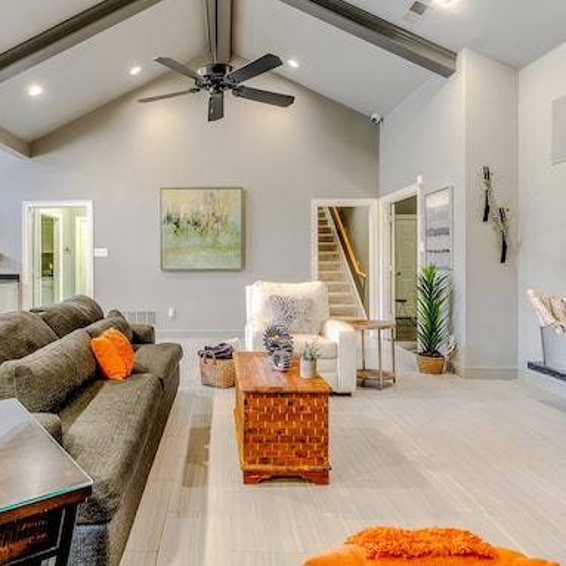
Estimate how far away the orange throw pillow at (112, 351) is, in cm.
298.4
